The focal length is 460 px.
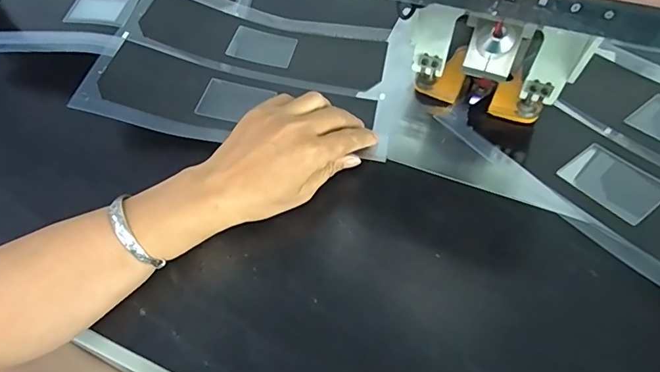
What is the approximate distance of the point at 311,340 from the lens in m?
0.32

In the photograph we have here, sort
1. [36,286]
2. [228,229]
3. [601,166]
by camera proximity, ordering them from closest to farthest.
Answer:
[36,286] < [228,229] < [601,166]

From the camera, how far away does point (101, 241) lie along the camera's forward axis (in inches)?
12.07

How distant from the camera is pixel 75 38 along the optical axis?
43.6 cm

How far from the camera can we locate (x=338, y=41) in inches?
19.94

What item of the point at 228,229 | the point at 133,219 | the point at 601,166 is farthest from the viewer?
the point at 601,166

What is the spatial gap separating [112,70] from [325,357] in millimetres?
330

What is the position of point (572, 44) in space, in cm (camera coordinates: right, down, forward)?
(17.7, -10.4, 35.7)

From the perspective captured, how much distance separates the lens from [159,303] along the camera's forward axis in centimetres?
33.4

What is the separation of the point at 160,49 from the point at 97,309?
275 mm

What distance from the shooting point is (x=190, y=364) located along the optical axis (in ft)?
1.02

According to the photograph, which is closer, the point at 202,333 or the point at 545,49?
the point at 202,333

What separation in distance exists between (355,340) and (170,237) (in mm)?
150

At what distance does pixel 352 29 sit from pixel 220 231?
0.29 m

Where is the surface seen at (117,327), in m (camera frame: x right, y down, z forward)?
(-0.156, 0.103, 0.323)

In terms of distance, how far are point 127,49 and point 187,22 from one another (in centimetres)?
7.5

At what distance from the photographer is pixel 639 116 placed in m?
0.44

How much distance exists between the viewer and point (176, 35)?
47.7 centimetres

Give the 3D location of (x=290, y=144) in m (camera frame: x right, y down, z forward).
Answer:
(-0.031, -0.031, 0.343)

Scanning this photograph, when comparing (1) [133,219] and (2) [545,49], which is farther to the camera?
(2) [545,49]

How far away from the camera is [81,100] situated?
0.40 m

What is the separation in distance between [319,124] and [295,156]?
4.0 centimetres

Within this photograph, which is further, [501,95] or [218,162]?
[501,95]
